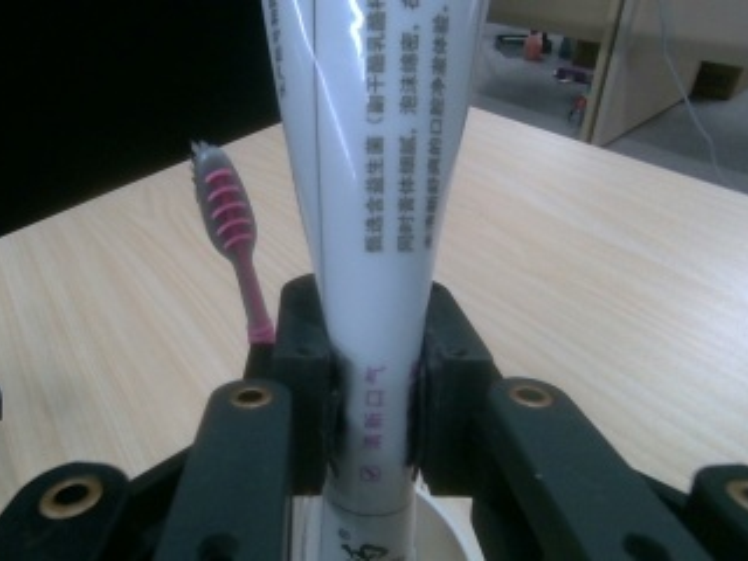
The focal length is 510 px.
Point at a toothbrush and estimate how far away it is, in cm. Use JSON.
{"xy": [220, 197], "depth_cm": 12.7}
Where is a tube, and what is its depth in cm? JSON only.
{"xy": [377, 160], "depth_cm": 6.6}
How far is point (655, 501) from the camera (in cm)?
5.2
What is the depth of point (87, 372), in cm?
32.9
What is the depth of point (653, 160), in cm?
164.3
